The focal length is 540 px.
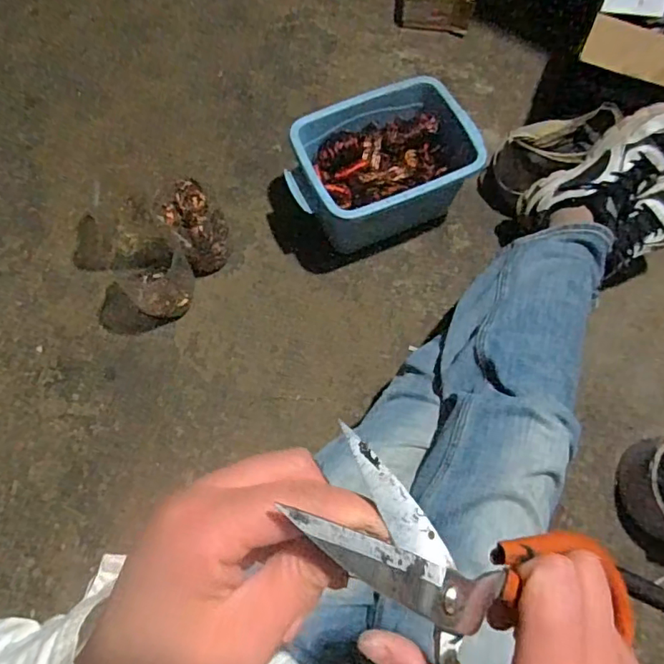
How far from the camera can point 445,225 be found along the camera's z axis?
0.935 m

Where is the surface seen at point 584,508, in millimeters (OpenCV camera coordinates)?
(371, 259, 788)

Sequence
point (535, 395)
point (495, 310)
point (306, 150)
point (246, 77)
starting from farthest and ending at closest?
point (246, 77) → point (306, 150) → point (495, 310) → point (535, 395)

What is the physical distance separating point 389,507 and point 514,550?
6.9 cm

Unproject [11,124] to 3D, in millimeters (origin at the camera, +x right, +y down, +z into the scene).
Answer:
(-581, -375, 974)

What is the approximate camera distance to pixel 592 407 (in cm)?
83.8

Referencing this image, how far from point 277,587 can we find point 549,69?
1.092 metres

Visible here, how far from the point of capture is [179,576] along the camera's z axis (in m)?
0.179

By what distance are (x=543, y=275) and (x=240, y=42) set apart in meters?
0.762

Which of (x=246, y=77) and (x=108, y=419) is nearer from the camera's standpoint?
(x=108, y=419)

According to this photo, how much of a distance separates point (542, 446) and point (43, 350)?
751mm

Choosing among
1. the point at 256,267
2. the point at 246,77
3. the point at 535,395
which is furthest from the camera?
the point at 246,77

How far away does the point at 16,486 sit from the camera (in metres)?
0.788

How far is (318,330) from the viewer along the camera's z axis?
87.3cm

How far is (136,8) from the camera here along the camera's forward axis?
3.553 feet

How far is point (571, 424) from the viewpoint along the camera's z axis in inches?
22.16

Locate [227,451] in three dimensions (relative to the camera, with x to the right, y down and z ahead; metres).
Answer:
(-0.160, 0.183, 0.821)

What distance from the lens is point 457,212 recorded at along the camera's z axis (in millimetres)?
942

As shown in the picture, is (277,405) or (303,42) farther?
(303,42)

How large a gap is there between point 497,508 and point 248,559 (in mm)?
371

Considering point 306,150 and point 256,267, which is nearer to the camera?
point 306,150

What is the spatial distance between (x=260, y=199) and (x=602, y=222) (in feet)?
1.791

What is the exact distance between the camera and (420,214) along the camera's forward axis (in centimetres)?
90.7
